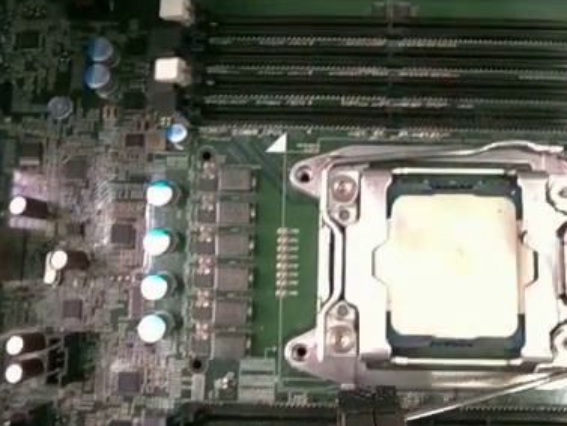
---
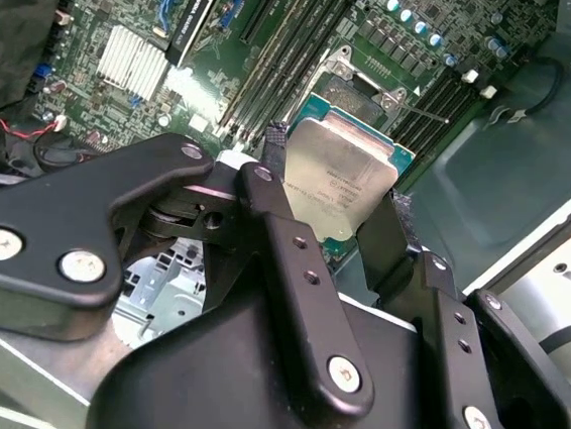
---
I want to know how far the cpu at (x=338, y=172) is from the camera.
143 millimetres
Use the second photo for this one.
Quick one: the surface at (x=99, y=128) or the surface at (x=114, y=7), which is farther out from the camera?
the surface at (x=99, y=128)
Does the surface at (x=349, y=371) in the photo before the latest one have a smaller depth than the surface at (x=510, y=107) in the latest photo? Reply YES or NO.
YES
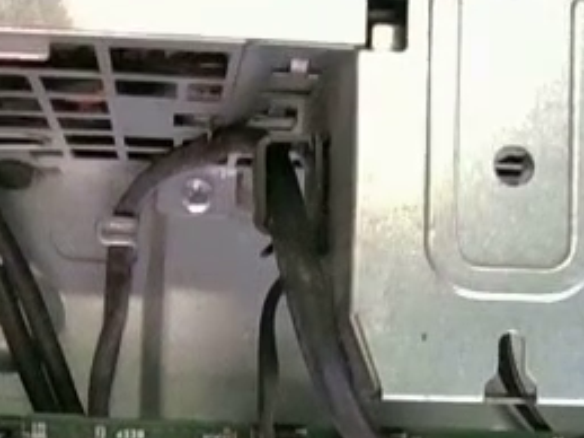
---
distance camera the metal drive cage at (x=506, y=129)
141 millimetres
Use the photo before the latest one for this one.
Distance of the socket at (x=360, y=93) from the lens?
315 millimetres
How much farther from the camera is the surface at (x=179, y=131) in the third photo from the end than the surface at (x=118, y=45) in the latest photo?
47 millimetres
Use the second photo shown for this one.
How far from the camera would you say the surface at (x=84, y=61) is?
315 millimetres
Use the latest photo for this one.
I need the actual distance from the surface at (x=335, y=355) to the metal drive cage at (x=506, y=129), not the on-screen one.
43 millimetres
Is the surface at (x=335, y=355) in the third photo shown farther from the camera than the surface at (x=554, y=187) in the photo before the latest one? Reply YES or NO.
NO
